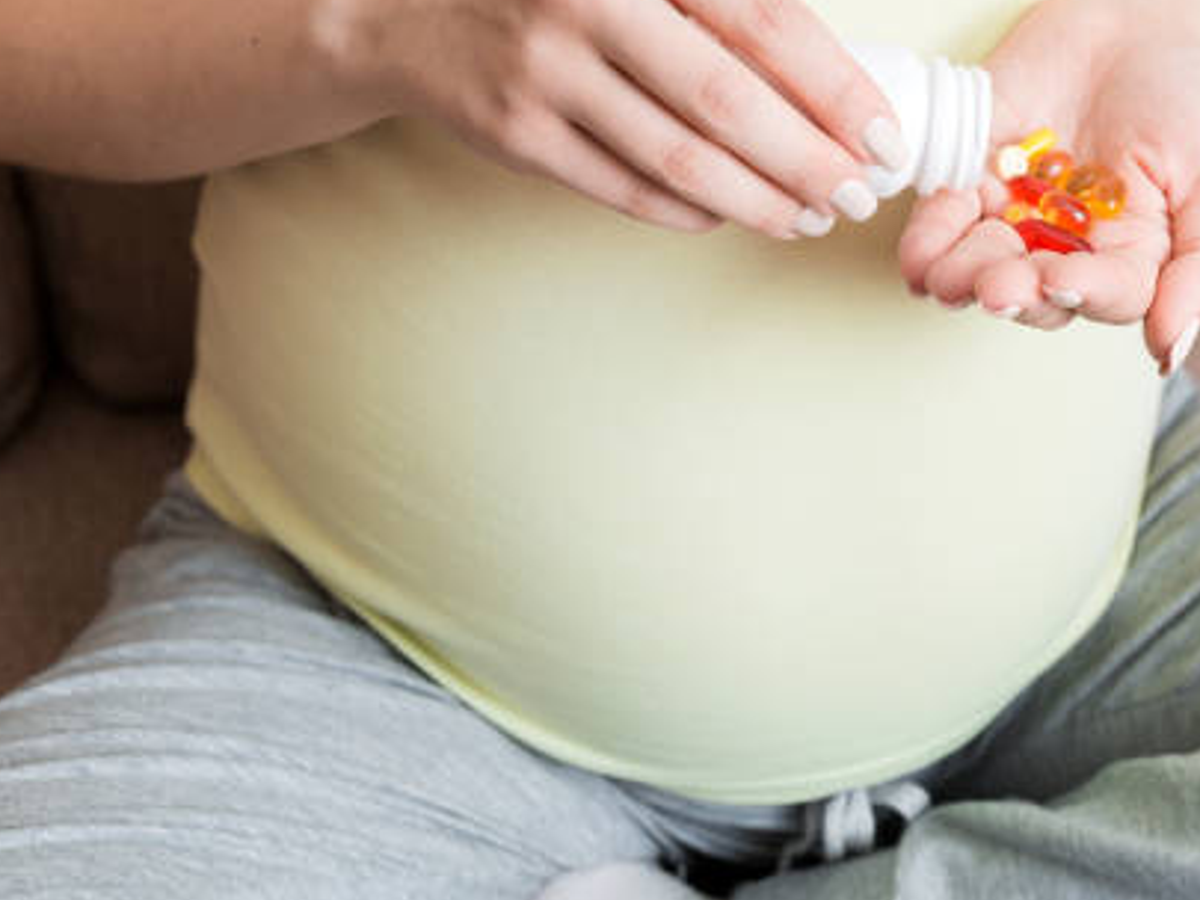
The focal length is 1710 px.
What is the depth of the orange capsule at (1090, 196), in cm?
63.0
